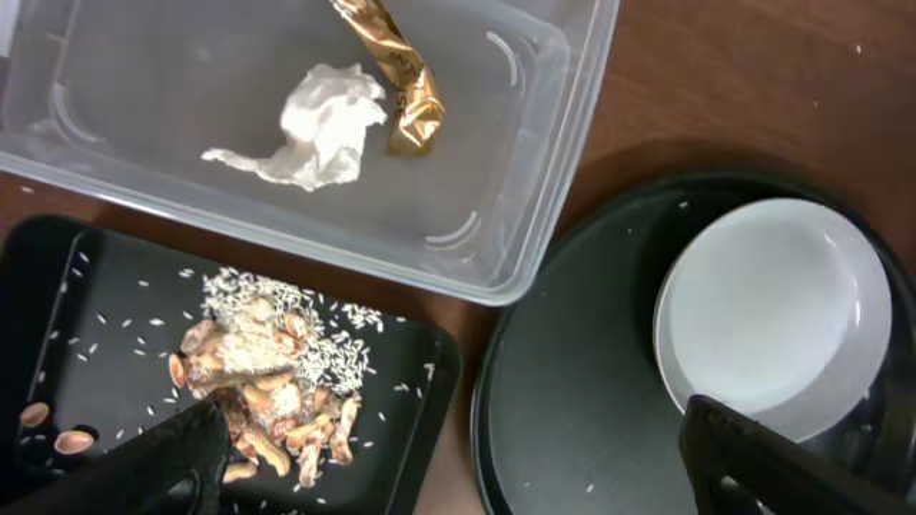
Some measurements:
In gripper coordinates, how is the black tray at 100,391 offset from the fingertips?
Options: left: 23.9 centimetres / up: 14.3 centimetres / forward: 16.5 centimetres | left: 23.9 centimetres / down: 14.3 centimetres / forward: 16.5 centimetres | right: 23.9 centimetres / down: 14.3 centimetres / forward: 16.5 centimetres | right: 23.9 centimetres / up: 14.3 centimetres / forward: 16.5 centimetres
left: 23.9 centimetres / down: 14.3 centimetres / forward: 16.5 centimetres

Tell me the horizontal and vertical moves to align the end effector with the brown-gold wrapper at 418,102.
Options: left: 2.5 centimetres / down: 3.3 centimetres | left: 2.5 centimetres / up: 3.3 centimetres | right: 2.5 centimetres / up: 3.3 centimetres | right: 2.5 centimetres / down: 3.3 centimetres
left: 2.5 centimetres / up: 3.3 centimetres

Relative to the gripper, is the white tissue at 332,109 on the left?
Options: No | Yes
Yes

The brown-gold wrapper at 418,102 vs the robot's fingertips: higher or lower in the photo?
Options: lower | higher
higher

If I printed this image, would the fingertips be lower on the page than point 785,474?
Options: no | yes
no

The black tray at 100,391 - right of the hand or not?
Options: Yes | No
No

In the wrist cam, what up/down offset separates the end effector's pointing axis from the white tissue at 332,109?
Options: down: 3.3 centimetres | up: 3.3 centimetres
up: 3.3 centimetres

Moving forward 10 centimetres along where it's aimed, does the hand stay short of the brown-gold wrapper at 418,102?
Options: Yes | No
Yes

